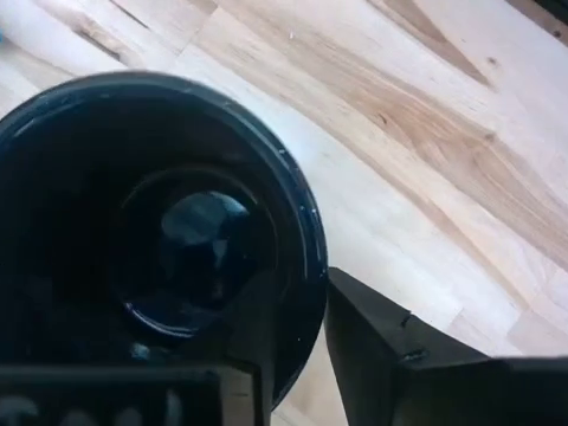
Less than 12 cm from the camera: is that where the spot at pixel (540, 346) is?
no
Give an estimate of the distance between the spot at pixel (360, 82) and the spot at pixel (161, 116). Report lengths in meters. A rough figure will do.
0.11 m
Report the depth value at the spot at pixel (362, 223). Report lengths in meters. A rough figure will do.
0.19 m
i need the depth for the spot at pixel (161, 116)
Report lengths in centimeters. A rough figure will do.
11 cm
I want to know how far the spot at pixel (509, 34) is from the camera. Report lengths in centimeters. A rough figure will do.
19 cm
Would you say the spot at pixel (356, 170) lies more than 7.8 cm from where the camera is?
yes
